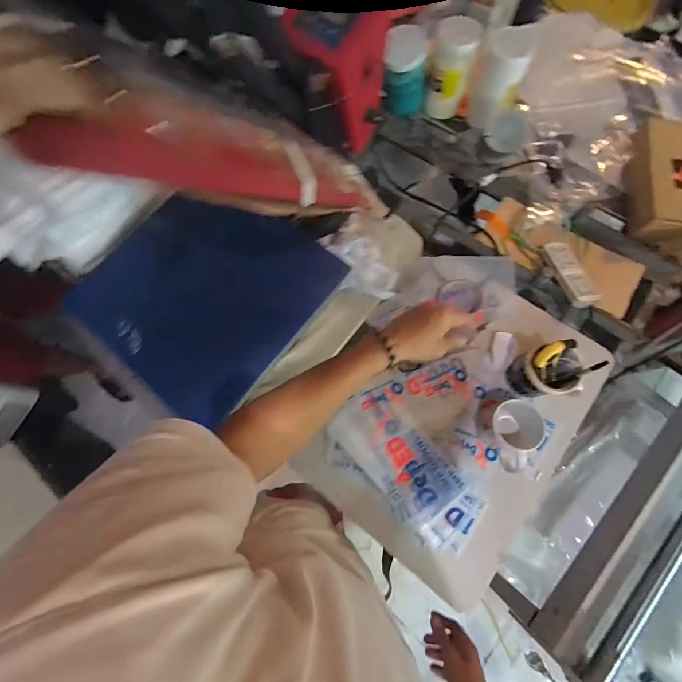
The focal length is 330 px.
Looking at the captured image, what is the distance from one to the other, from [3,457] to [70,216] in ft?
2.879

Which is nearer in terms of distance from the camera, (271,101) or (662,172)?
(271,101)

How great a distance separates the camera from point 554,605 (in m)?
0.598

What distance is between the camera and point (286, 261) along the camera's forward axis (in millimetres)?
603

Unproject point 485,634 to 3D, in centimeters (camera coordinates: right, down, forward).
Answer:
(49.6, 101.1, 113.4)

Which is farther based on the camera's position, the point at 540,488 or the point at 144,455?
the point at 540,488

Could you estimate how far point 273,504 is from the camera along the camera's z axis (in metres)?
0.557

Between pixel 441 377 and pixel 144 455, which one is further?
pixel 441 377

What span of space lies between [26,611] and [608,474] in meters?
1.145

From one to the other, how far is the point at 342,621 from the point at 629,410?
3.288 ft

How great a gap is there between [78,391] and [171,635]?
1565 millimetres

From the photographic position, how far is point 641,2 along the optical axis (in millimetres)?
1197

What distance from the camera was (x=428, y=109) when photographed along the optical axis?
802 millimetres

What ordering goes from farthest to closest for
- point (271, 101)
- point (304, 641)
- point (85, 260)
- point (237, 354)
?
1. point (85, 260)
2. point (237, 354)
3. point (271, 101)
4. point (304, 641)

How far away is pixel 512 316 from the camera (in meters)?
0.679

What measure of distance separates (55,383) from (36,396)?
0.232 feet

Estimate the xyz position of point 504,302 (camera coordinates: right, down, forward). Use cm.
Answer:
(34.0, -8.0, 68.4)

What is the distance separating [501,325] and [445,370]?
154 millimetres

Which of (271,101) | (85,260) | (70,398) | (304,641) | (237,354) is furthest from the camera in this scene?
(70,398)

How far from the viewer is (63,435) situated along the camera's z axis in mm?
1333

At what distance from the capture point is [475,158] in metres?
0.770

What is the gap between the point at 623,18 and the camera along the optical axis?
1.230m

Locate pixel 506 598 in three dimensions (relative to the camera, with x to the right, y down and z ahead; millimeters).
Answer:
(359, 556, 713)
